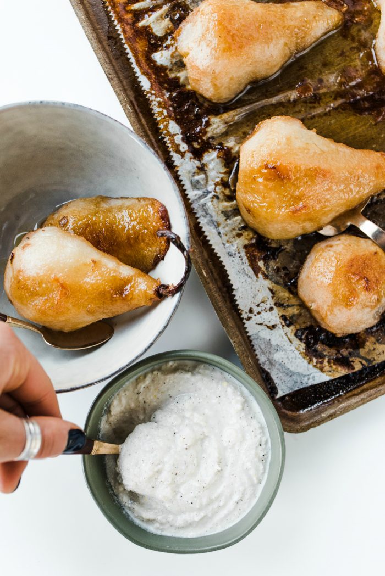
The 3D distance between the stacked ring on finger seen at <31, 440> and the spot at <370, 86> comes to 31.7 cm.
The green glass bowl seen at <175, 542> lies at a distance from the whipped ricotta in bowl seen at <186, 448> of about 5.8 cm.
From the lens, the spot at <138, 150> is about 44.1 cm away.
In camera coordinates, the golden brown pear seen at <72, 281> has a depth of 43.3 cm.
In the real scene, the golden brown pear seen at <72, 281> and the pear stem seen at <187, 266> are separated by 6.3 cm, point to point.
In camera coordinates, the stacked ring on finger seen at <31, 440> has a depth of 36.7 cm.
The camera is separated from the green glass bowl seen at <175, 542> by 47.8 cm.
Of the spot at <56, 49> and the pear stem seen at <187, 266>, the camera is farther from the spot at <56, 49>.
